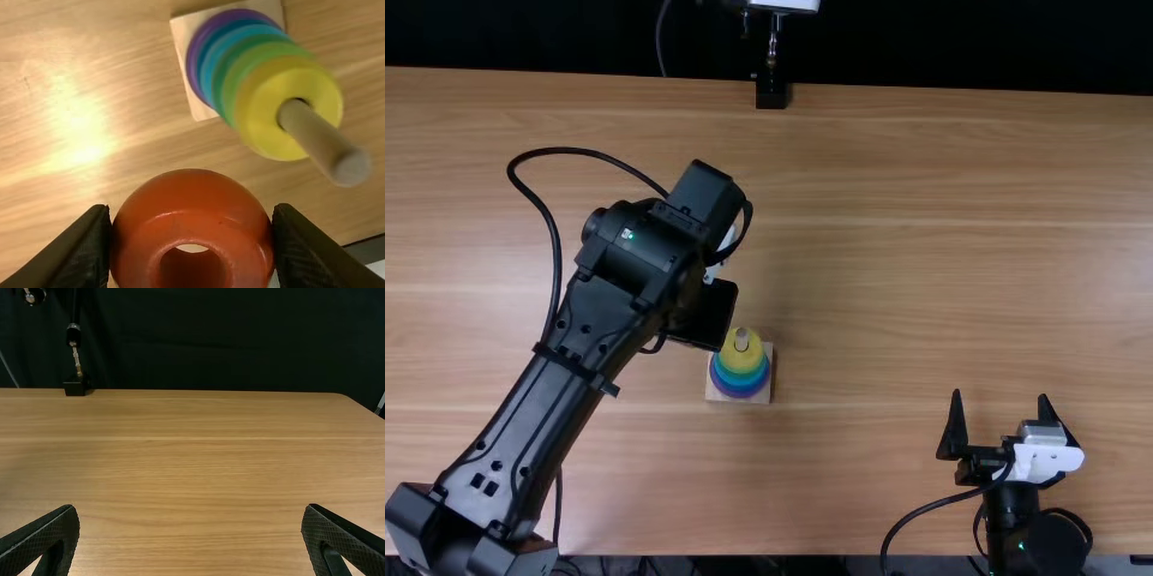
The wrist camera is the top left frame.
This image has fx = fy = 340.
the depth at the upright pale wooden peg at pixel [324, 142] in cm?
11 centimetres.
